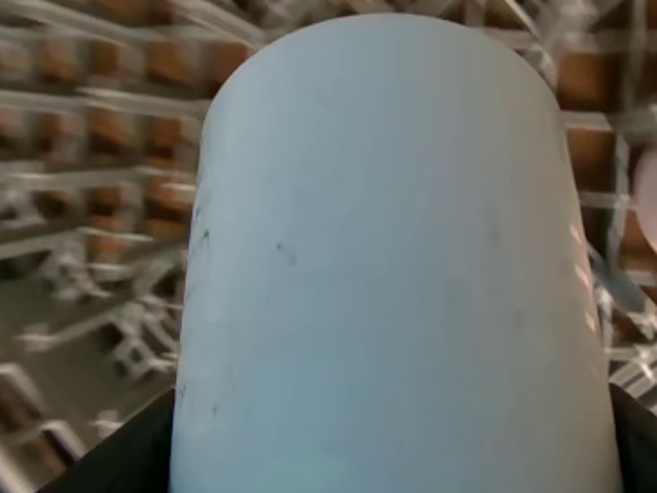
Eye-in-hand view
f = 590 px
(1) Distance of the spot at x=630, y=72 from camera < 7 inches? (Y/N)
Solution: N
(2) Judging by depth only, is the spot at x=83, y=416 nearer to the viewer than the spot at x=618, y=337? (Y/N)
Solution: N
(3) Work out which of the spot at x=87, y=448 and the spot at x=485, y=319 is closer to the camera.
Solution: the spot at x=485, y=319
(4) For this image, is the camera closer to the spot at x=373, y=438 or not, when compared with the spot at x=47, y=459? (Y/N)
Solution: Y
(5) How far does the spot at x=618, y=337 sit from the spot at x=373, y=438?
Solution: about 10.4 inches
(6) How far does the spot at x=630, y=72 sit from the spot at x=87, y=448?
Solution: about 13.2 inches
